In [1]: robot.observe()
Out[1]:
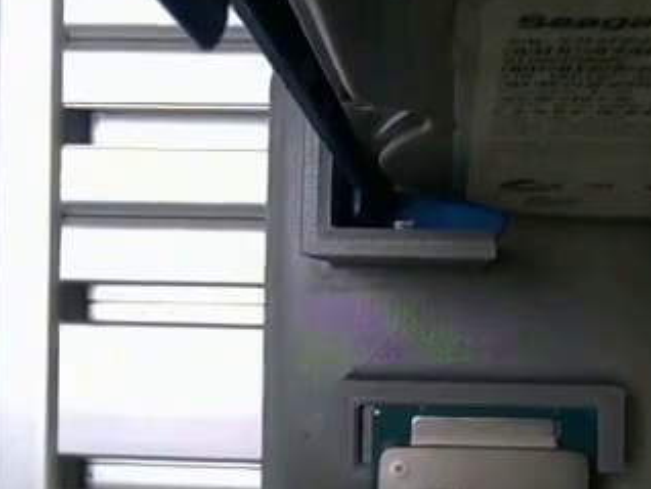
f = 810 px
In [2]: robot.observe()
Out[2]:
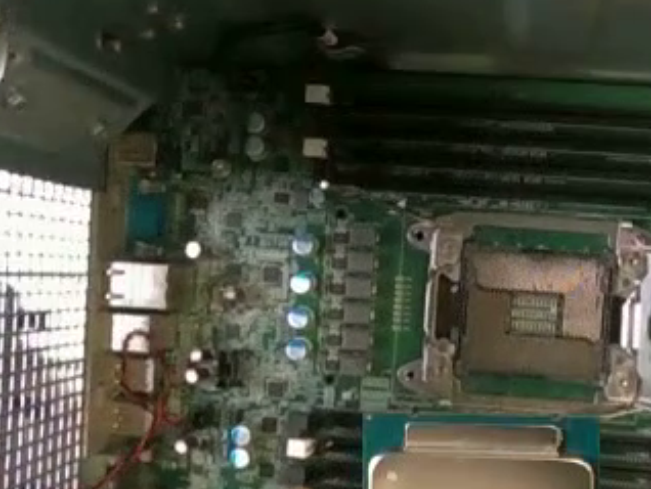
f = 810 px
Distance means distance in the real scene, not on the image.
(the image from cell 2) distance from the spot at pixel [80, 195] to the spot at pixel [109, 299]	0.04 m
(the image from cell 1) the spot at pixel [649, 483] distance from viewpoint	0.16 m
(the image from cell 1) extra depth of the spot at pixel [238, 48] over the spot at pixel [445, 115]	0.10 m
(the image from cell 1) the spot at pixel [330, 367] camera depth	0.17 m
